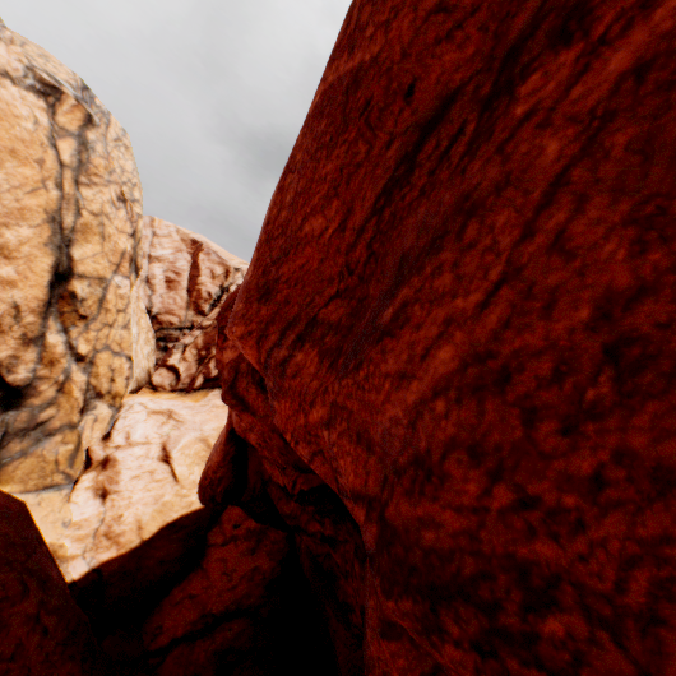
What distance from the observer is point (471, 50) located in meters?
2.46

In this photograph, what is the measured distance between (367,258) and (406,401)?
4.21ft

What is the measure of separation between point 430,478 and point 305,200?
101 inches

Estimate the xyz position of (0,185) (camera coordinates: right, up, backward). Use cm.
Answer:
(-1230, 560, -1475)

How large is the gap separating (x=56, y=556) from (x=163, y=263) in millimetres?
28300

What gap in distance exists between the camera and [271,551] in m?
17.8

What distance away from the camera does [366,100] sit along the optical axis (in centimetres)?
293

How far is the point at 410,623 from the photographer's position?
202 centimetres

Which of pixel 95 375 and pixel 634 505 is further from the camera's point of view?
pixel 95 375

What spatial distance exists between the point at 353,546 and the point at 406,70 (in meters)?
6.64

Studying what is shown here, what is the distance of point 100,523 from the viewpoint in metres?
17.6

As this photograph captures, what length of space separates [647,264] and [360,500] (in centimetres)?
191

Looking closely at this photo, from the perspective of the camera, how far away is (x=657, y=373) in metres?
1.33

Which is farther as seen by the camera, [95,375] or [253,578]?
[95,375]

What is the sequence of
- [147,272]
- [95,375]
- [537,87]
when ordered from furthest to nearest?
[147,272] → [95,375] → [537,87]

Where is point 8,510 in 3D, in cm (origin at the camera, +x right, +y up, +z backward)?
(-375, -195, -481)

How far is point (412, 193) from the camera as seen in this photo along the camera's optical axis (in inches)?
99.8

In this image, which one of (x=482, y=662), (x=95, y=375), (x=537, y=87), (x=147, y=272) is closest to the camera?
(x=482, y=662)

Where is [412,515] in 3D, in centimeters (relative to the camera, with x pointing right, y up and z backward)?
(35, -83, -197)

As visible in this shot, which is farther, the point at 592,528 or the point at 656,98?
the point at 656,98

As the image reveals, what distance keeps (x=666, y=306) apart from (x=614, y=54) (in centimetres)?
122

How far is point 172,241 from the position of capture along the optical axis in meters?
41.1

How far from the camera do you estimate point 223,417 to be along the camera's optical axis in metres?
23.1
